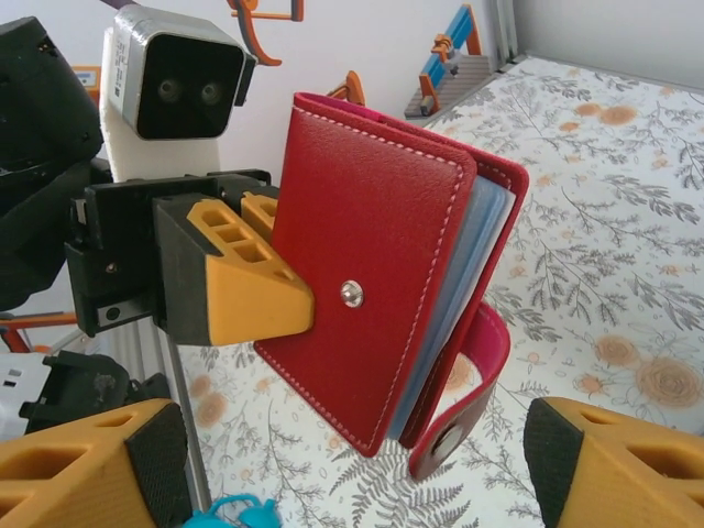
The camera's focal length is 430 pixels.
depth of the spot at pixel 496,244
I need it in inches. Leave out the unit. 4.7
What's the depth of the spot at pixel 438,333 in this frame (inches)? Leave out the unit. 5.0
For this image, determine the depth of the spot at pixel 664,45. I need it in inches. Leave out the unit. 23.1
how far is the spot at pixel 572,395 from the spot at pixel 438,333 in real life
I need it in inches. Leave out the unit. 11.2
